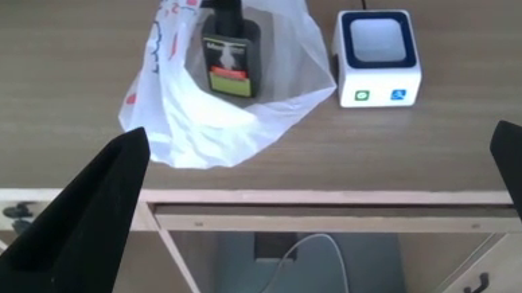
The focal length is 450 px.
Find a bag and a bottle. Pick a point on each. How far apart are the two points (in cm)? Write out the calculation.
Bag: at (210, 129), depth ≈ 44.4 cm
Bottle: at (230, 31), depth ≈ 48.7 cm
Offset in the image plane ≈ 11.1 cm
Depth offset = 48.7 − 44.4 = 4.3 cm
Total distance = √(offset in the image plane² + depth offset²) = √(11.1² + 4.3²) = 11.9 cm
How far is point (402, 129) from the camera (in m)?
0.55
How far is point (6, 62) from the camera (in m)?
0.60
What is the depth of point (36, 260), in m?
0.09
